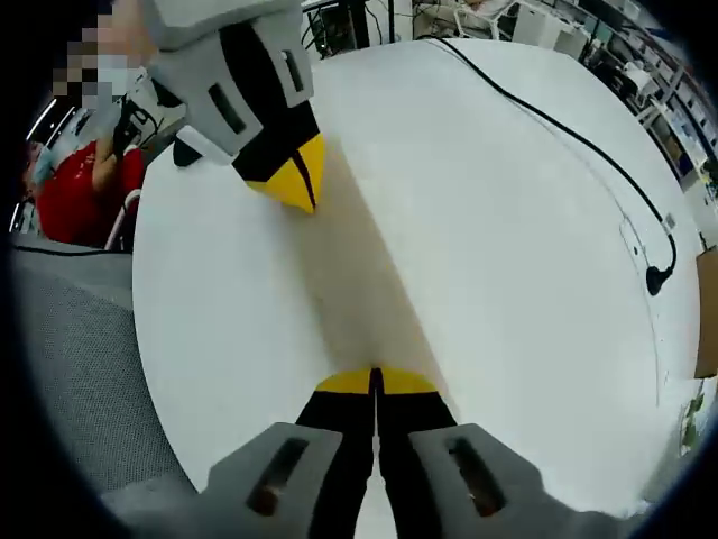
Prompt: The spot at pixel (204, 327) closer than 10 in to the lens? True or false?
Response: True.

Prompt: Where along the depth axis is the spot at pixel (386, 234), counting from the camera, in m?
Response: Roughly 0.174 m.

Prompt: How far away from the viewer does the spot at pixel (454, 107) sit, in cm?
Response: Roughly 21.5 cm.

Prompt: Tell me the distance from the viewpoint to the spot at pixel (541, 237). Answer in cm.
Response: Roughly 16.3 cm.

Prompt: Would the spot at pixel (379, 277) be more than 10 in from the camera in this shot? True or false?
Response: False.

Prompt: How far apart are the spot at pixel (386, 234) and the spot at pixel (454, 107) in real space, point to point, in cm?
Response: Roughly 18.1 cm.

